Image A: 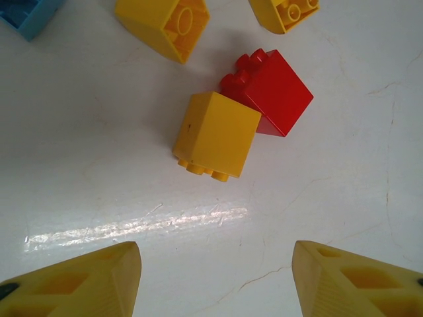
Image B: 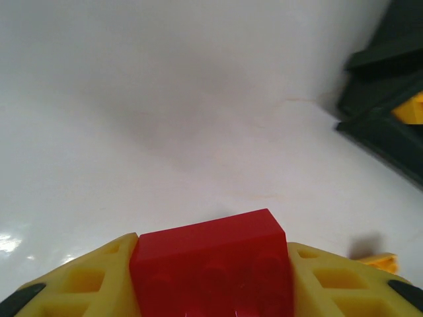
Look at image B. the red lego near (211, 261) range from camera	69 millimetres
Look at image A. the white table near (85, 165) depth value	140 millimetres
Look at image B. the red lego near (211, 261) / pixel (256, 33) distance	154 millimetres
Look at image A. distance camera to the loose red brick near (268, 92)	142 millimetres
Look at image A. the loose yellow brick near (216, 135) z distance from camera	134 millimetres
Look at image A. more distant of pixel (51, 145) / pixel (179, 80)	pixel (179, 80)
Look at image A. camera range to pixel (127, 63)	139 millimetres
